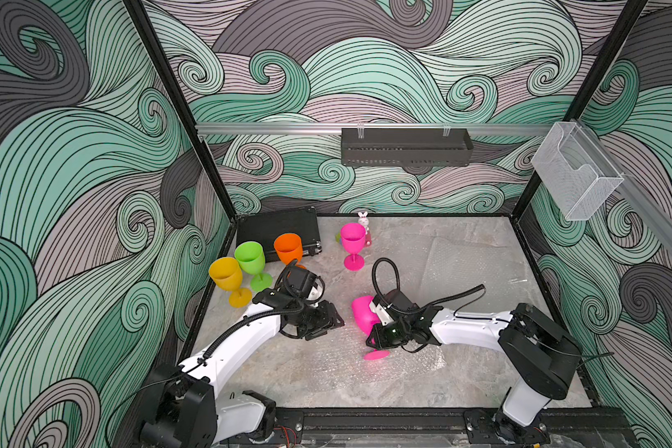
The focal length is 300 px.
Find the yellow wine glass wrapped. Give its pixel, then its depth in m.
(226, 272), 0.861 m
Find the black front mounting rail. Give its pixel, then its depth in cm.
(606, 421), 74.4 cm
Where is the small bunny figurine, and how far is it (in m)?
(362, 219), 1.120 m
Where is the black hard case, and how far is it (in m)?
(258, 227), 1.262 m
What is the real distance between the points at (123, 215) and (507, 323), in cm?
85.9
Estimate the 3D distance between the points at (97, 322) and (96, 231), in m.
0.20
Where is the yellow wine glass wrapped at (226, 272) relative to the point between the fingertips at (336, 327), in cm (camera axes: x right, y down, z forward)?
-32.1, -14.7, 4.1
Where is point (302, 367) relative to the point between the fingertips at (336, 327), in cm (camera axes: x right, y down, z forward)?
-9.7, 12.2, 2.6
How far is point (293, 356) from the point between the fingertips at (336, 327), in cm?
17.0
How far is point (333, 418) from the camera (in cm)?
77.7
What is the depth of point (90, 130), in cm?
62.9
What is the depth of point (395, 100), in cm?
92.0
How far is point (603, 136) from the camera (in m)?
0.84
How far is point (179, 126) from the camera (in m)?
0.93
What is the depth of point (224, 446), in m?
0.72
